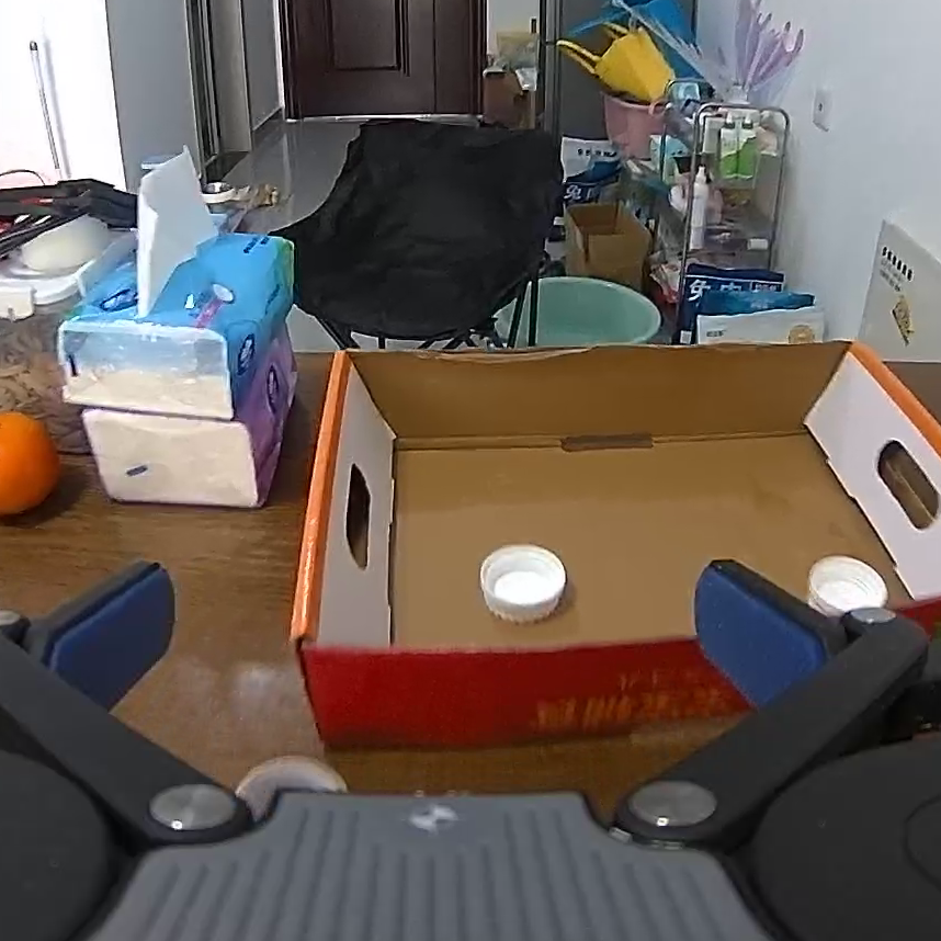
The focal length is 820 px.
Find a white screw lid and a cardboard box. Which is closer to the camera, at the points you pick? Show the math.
White screw lid: pixel (523, 582), depth ~ 38.8 cm
Cardboard box: pixel (650, 464), depth ~ 48.9 cm
Comparison: 38.8 < 48.9
Closer to the camera: white screw lid
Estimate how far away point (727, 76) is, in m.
2.341
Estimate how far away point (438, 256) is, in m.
1.689
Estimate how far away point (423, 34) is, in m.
4.400
